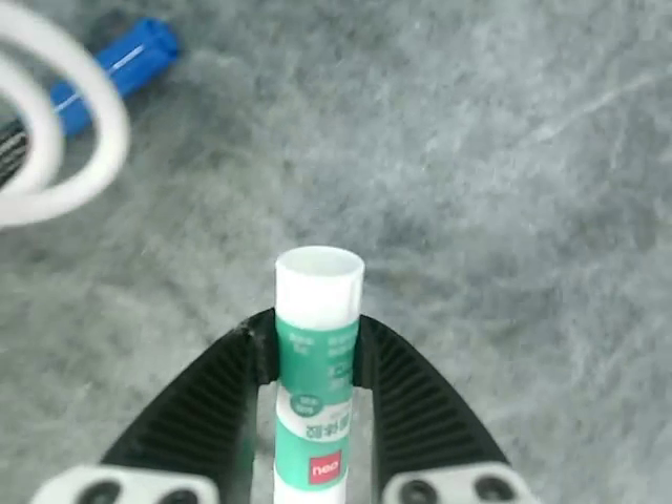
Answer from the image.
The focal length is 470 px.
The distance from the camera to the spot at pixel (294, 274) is 0.112 m.
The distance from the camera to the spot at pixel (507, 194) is 0.143 m.
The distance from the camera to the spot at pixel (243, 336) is 0.117 m.
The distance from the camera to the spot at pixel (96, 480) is 0.073 m.
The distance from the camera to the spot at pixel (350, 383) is 0.125 m.
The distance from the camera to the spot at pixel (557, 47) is 0.124 m.
